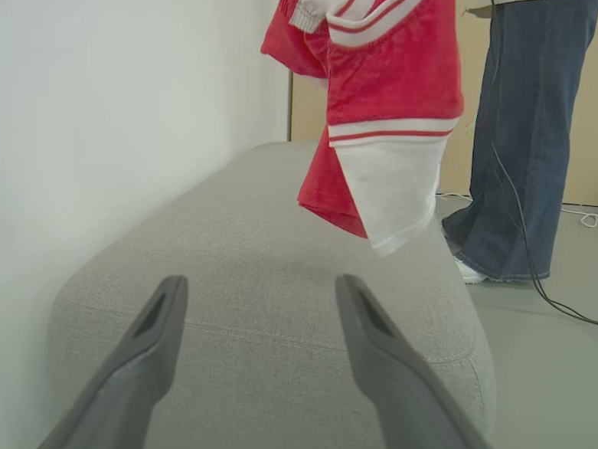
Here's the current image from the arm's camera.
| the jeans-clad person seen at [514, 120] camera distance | 0.88 m |
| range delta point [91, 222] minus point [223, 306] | 0.17 m |
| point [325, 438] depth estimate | 0.38 m |
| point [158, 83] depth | 0.68 m |
